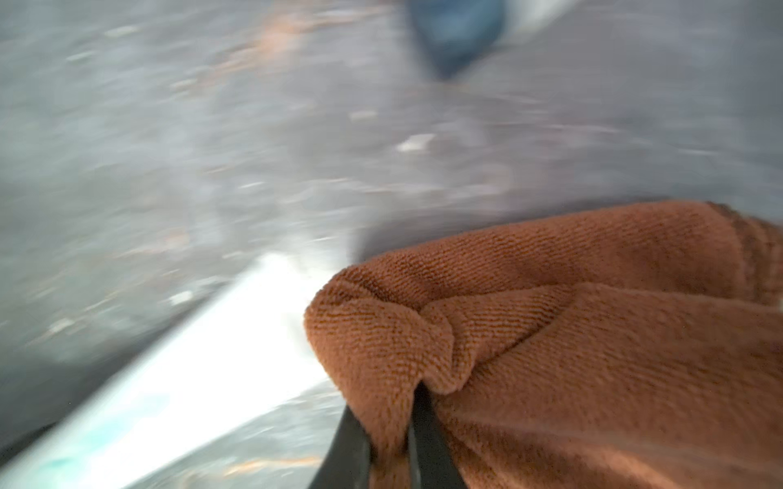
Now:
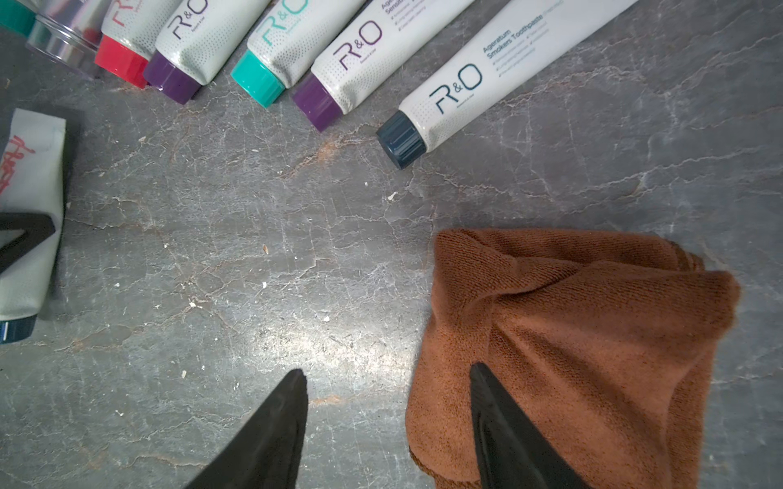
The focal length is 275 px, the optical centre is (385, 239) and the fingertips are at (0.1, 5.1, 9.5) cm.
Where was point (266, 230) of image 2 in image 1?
[172, 201]
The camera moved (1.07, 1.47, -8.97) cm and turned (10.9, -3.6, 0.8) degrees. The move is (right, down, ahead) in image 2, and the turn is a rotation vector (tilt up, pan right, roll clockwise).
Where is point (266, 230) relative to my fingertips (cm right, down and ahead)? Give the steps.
In image 1: (172, 201)
Lens distortion: small
Without the rotation = (172, 201) rotated by (-10.9, 3.6, -0.8) degrees = (200, 257)
Disparity in x = 200 - 266 = -66 px
Pixels from centre = 200 - 385 = -185 px
Depth = (focal length * move right - pixels from centre * move ahead) / disparity = (275 * 1.07 - (-185) * (-8.97)) / (-66) = (294.25 - 1659.45) / (-66) = -1365.2 / (-66) = 20.7 cm
Right of the camera = (x - centre x) * depth / focal length = (266 - 385) * 20.7 / 275 = -9.0 cm
Down from the camera = (y - centre y) * depth / focal length = (230 - 239) * 20.7 / 275 = -0.7 cm
Offset = (right, down, depth) - fingertips = (-9.0, -0.7, 20.7) - (0.1, 5.1, 9.5) = (-9.1, -5.8, 11.2) cm
Between the fingers? no
